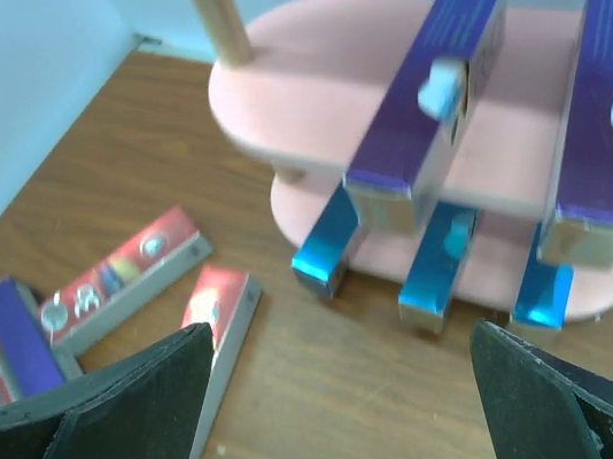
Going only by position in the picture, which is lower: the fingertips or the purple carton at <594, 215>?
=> In the picture, the fingertips appear lower than the purple carton at <594, 215>.
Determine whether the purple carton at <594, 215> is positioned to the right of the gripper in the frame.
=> yes
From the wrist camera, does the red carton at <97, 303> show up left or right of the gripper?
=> Looks like left.
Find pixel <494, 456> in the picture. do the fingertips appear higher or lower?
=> In the picture, the fingertips appear higher than pixel <494, 456>.
